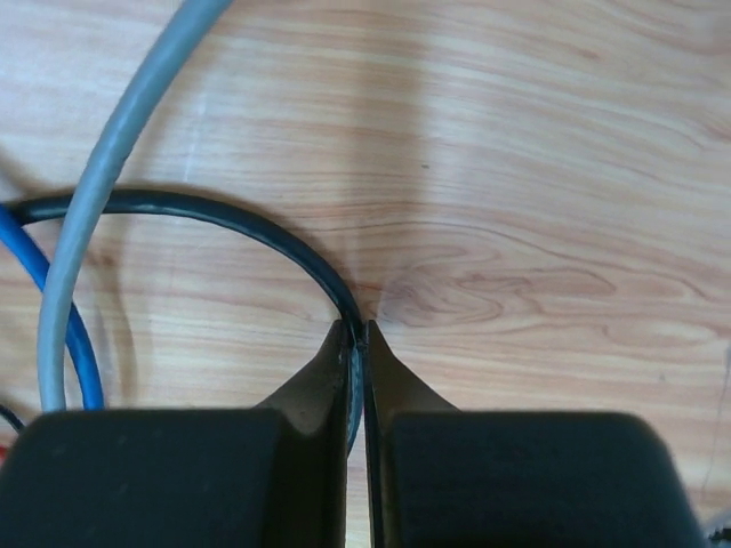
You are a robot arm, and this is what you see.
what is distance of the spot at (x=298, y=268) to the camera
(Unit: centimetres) 14 centimetres
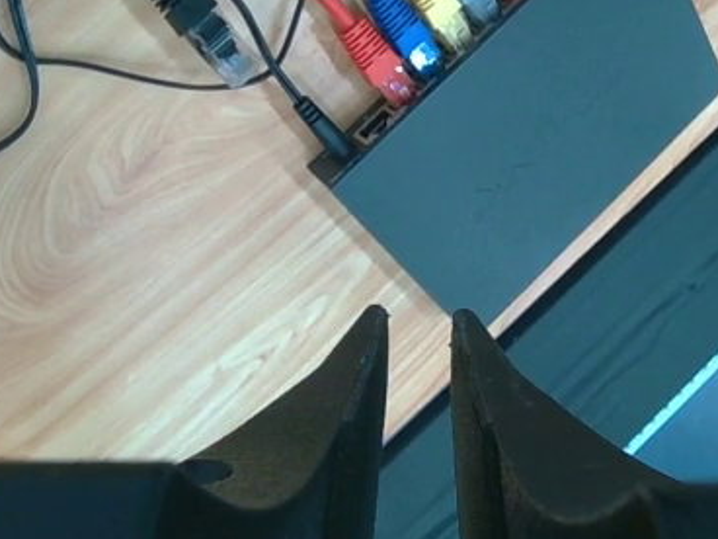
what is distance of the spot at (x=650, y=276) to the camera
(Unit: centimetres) 38 centimetres
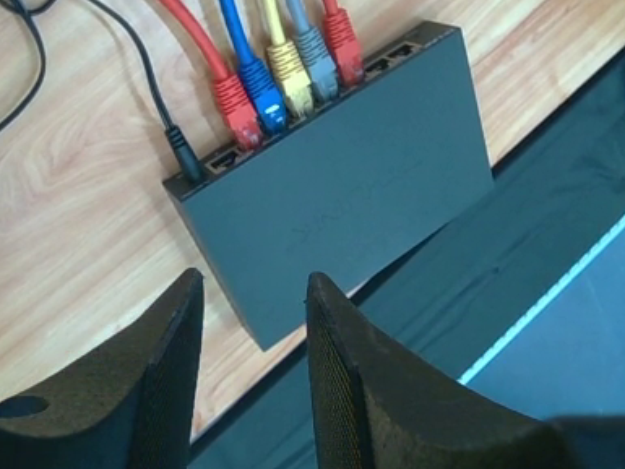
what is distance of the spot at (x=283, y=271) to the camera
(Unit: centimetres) 31 centimetres
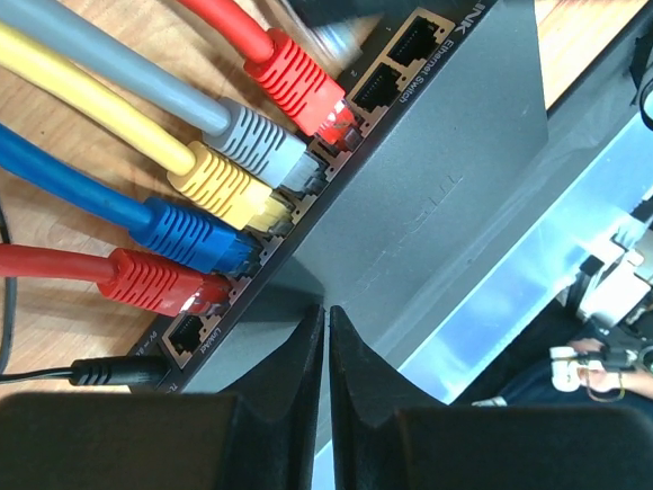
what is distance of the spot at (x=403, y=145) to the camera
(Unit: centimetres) 12 centimetres
